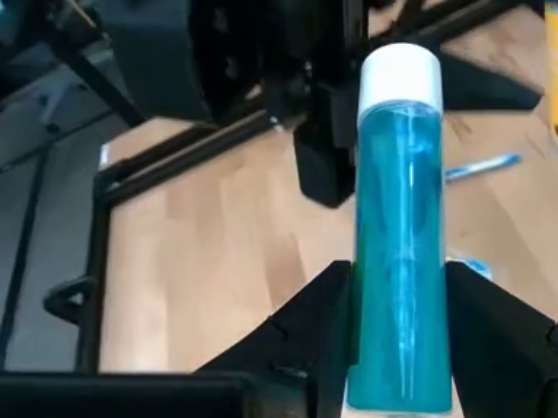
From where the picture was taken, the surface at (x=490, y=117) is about fifty-six centimetres away.
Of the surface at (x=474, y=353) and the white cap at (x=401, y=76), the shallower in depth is the surface at (x=474, y=353).
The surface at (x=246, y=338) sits seven centimetres from the camera.
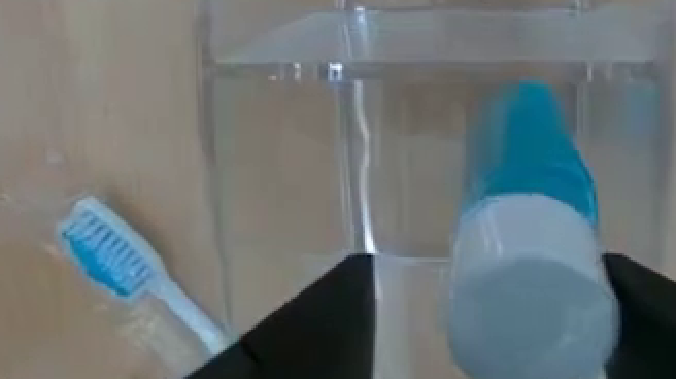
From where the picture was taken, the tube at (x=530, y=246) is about eight centimetres away.
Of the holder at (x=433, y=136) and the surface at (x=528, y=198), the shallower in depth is the surface at (x=528, y=198).
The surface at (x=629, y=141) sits seventeen centimetres from the camera.
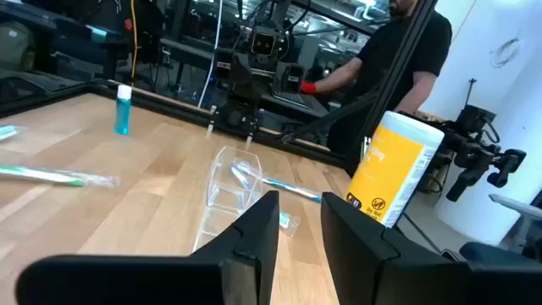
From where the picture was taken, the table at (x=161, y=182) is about forty-three centimetres away.
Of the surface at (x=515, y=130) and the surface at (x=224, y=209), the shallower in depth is the surface at (x=224, y=209).
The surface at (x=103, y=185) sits thirty-seven centimetres from the camera.
